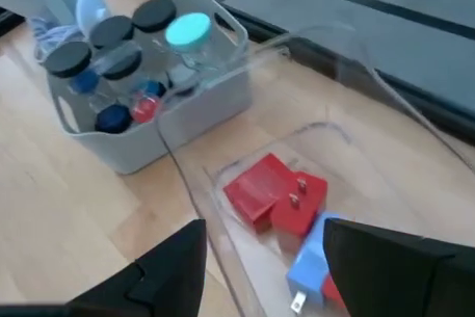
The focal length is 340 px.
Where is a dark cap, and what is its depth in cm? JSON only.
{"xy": [69, 59], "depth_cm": 31.9}
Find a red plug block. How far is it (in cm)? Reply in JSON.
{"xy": [258, 187], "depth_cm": 28.9}
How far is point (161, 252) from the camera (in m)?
0.080
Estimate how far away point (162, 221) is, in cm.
32.7
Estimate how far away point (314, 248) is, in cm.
23.3
